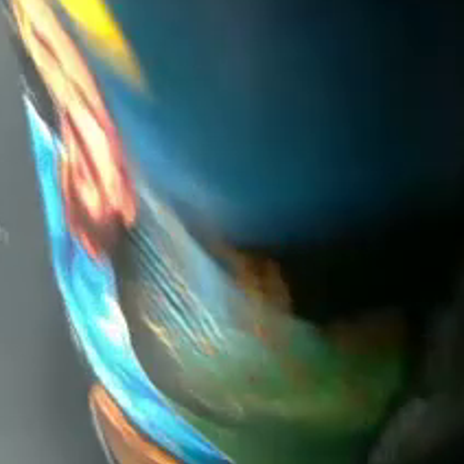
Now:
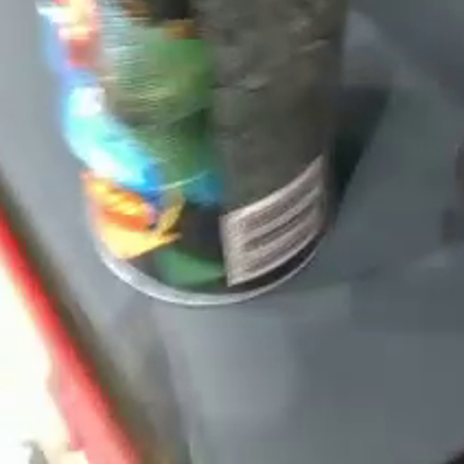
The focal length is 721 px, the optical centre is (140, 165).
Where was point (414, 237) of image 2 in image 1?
out of view
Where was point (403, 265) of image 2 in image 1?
out of view
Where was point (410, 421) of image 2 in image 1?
out of view
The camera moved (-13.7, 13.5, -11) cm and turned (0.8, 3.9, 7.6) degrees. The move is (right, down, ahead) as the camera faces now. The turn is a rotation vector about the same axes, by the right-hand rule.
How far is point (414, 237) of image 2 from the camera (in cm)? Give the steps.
In image 1: out of view, so can't triangulate
Estimated depth ≈ 18.5 cm
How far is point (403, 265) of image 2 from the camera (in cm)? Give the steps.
In image 1: out of view, so can't triangulate
Estimated depth ≈ 18.1 cm
